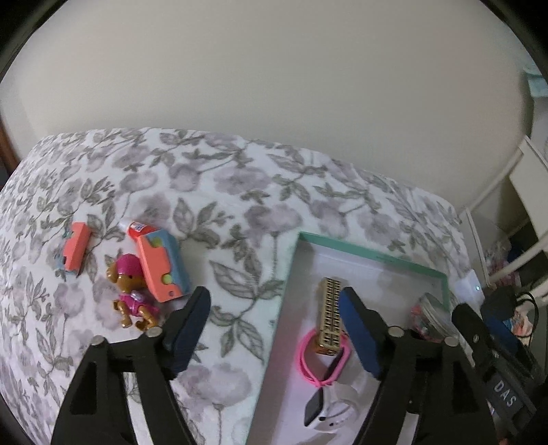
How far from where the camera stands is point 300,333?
193mm

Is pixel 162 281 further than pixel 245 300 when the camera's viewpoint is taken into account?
No

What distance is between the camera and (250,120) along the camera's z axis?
12.89 inches

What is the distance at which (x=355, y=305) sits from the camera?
0.295ft

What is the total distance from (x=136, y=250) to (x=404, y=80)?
17.88 inches

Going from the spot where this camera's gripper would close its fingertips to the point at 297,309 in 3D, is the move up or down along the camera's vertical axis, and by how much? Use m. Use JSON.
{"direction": "down", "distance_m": 0.041}

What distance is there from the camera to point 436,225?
31.0 cm

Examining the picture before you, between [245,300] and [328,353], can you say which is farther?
[245,300]

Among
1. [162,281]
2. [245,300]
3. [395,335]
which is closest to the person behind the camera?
[395,335]

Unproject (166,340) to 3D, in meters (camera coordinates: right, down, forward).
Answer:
(-0.040, 0.040, 0.065)

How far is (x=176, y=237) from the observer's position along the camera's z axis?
0.228 meters

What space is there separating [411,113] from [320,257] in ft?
0.973

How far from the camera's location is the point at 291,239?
0.249 metres

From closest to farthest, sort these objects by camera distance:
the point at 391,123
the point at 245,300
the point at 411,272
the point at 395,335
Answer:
the point at 395,335 → the point at 245,300 → the point at 411,272 → the point at 391,123

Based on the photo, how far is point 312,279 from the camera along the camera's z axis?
22.4 cm

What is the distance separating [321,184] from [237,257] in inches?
6.67

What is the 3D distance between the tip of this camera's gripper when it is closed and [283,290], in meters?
0.086

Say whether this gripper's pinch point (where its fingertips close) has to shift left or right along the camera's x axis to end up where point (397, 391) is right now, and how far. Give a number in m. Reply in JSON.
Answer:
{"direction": "right", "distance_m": 0.038}

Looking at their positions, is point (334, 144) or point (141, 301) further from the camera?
point (334, 144)

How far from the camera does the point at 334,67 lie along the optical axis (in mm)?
234

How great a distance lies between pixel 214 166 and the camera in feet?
0.963

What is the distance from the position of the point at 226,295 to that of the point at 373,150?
0.341 meters

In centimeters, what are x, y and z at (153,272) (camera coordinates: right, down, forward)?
(-11.4, 3.6, 17.7)

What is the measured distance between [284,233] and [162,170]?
20.6 cm

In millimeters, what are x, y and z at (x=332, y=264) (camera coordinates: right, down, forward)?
(68, 34, 236)

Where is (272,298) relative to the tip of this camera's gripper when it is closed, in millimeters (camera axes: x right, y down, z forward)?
(-1, 31, 80)

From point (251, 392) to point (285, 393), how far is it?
0.106ft
